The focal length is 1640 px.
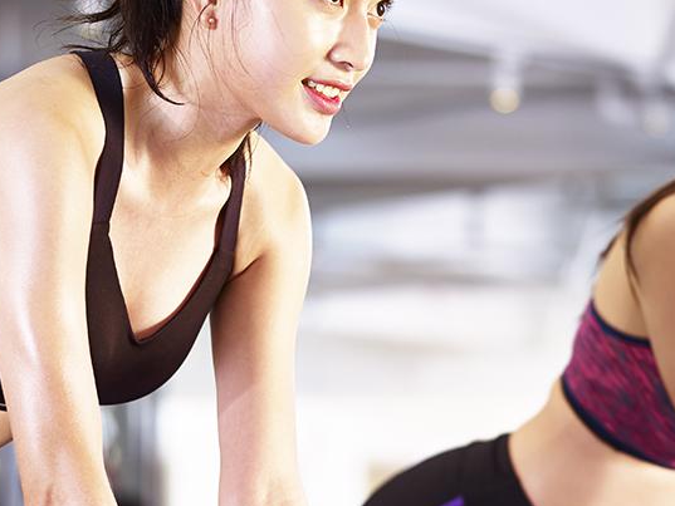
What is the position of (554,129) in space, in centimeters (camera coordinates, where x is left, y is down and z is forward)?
(-121, -69, 910)

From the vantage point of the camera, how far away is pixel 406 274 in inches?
487

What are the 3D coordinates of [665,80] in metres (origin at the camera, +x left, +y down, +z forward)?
(-1.53, -0.81, 7.61)

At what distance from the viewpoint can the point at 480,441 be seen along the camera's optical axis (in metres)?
2.56

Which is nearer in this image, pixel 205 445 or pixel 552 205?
pixel 552 205

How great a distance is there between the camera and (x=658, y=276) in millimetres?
2096

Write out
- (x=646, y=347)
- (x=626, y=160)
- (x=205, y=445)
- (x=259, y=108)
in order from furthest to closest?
(x=205, y=445), (x=626, y=160), (x=646, y=347), (x=259, y=108)

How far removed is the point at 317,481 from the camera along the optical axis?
1377 cm

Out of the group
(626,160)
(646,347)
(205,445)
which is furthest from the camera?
(205,445)

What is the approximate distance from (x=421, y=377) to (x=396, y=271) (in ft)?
7.07

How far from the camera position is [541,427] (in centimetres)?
242

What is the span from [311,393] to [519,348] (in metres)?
1.86

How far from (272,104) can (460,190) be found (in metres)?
8.31

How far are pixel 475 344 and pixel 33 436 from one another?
42.2 ft

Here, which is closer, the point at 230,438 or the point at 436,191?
the point at 230,438

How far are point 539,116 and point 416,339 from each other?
550 cm

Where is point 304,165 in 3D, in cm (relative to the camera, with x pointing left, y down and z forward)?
(18, -50, 935)

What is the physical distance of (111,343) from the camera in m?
1.66

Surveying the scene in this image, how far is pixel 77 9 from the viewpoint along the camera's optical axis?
199 centimetres

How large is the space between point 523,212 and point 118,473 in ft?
10.2

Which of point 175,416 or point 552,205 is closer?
point 552,205

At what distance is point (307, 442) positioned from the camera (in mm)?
13919

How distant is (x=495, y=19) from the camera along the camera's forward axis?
6798mm
